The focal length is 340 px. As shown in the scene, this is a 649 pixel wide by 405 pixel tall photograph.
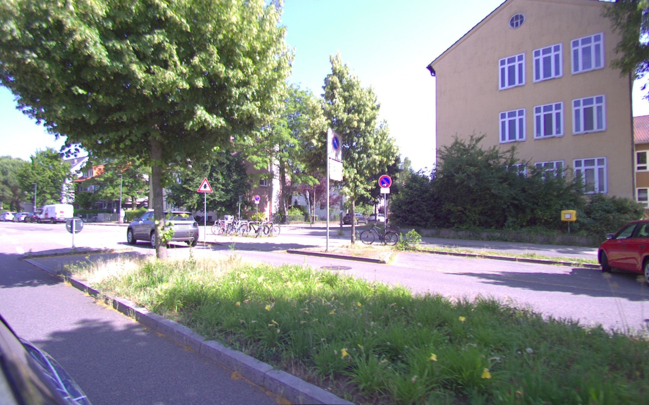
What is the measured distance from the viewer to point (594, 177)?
64.3ft

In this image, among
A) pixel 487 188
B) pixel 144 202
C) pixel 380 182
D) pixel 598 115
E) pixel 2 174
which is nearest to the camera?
pixel 380 182

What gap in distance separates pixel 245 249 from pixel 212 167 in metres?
7.88

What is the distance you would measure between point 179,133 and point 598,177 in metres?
22.5

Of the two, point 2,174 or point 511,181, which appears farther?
point 2,174

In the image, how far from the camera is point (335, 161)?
13796 mm

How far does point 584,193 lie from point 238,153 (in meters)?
17.1

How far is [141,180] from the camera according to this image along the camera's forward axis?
4908 centimetres

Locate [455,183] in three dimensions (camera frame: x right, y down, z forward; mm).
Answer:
(7102, -893, 17642)

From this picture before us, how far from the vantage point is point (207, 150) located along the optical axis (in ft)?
23.1

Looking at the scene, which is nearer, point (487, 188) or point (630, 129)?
point (487, 188)

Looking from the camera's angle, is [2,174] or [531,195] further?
[2,174]

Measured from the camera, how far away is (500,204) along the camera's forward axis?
16687 mm

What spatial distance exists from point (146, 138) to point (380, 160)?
27.1ft

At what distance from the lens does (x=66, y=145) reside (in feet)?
20.9

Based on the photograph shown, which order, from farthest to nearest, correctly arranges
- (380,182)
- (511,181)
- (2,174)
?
(2,174)
(511,181)
(380,182)

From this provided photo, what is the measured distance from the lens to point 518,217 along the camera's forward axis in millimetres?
16938

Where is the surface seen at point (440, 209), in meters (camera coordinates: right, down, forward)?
(6.94, 0.47, 19.29)

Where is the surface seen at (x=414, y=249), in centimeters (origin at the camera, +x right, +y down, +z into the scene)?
(410, 201, 1459)

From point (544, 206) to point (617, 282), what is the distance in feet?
29.3

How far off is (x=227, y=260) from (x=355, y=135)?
677 cm

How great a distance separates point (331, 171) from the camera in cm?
1231

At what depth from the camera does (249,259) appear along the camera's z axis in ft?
38.4
